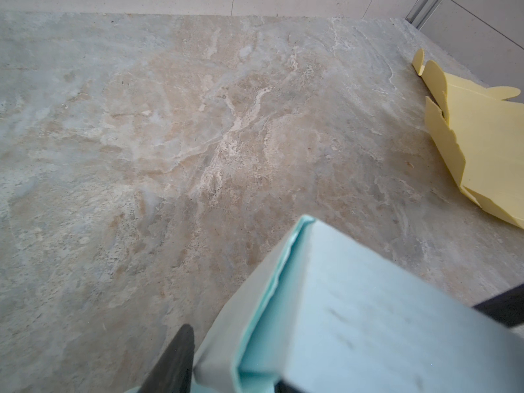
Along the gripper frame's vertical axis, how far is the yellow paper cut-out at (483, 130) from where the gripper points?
It's 0.043 m up in the gripper's frame.
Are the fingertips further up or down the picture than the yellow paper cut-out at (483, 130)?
The fingertips are further down in the picture.
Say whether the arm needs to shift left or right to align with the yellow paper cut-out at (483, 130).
Right, that's it.
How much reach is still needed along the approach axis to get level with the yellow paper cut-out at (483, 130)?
The yellow paper cut-out at (483, 130): 0.256 m.
